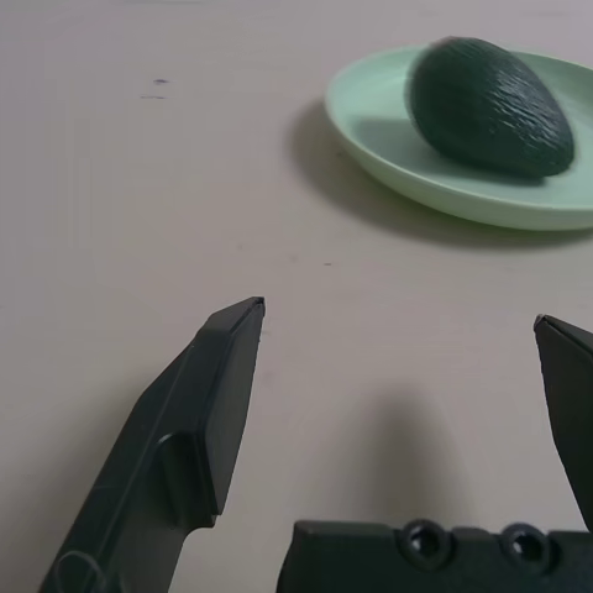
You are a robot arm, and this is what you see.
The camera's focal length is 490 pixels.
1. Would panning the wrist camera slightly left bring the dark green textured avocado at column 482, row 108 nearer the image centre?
no
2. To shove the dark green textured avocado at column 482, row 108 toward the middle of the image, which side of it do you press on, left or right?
right
